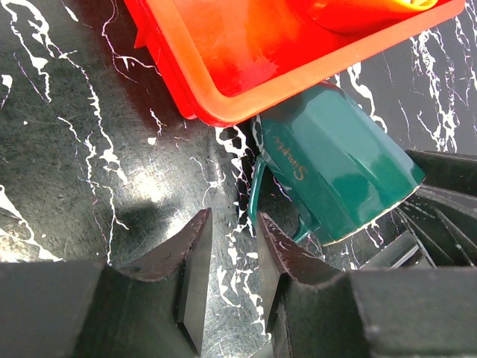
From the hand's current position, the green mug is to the right.
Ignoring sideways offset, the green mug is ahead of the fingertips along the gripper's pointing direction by 4.4 cm.
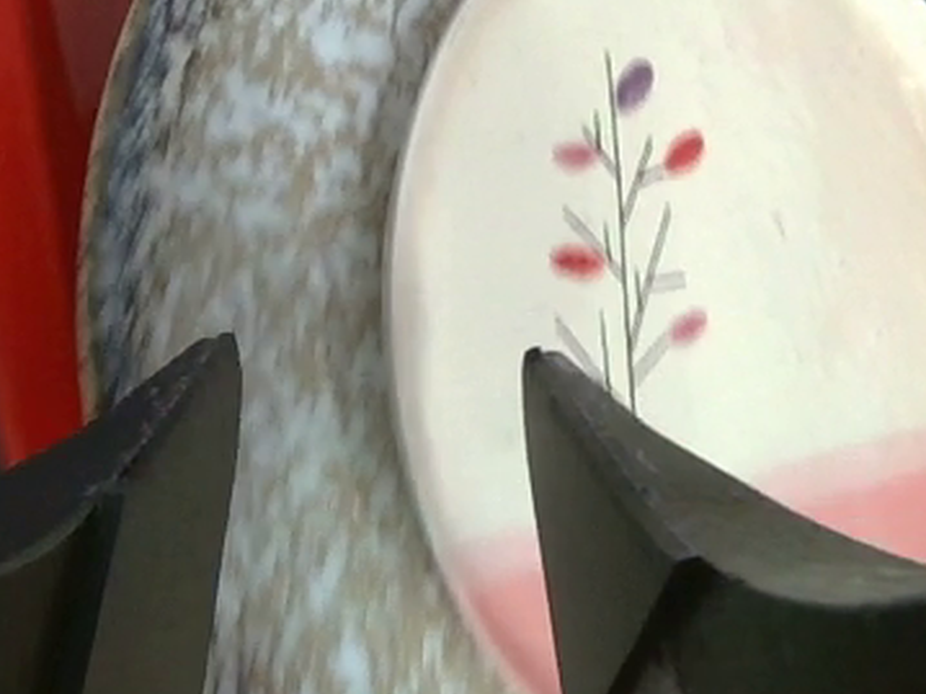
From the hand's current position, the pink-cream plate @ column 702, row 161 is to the right.
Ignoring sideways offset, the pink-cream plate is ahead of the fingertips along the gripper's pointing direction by 8.1 cm.
